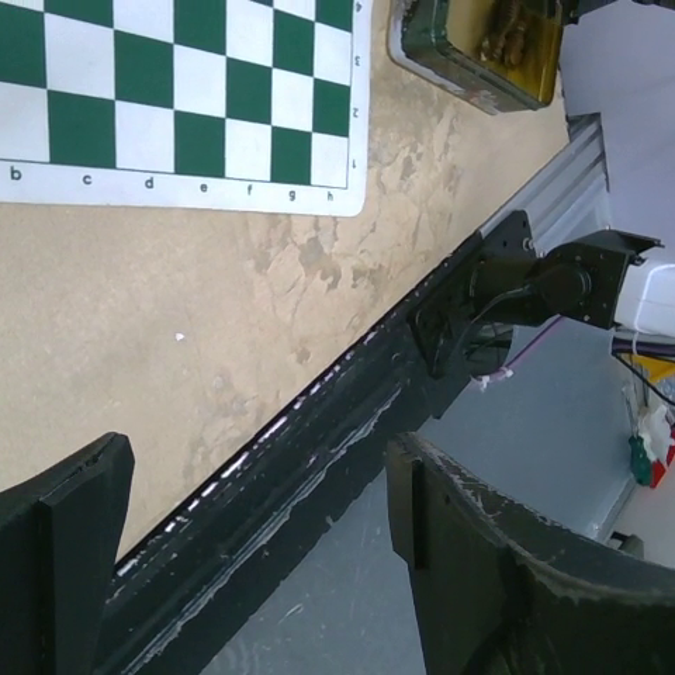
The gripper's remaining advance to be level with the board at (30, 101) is 21.3 centimeters.
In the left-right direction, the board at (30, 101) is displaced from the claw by 12.8 centimeters left.
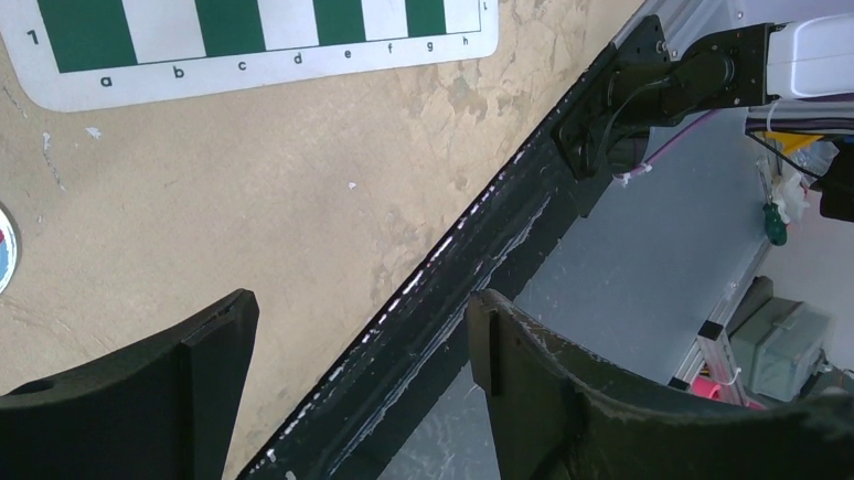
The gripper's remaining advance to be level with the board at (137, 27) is 16.8 centimeters.
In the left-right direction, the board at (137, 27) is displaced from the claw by 13.1 centimeters left.
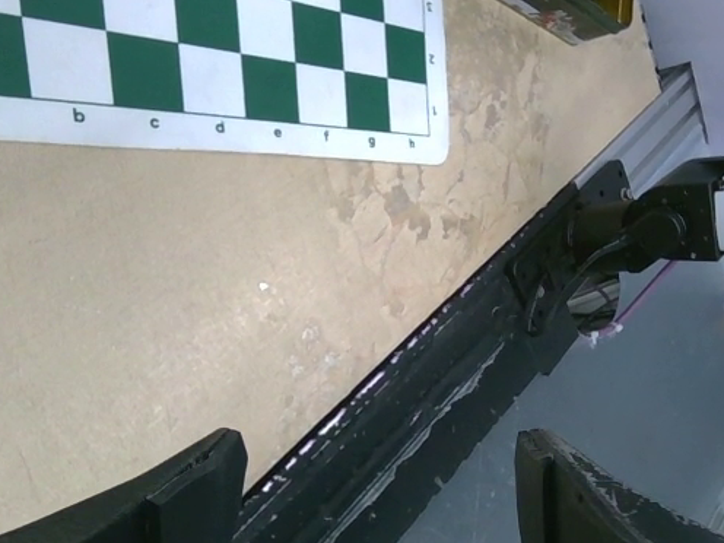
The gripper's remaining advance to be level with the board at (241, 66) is 28.2 centimeters.
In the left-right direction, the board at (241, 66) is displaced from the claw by 9.7 centimeters left.
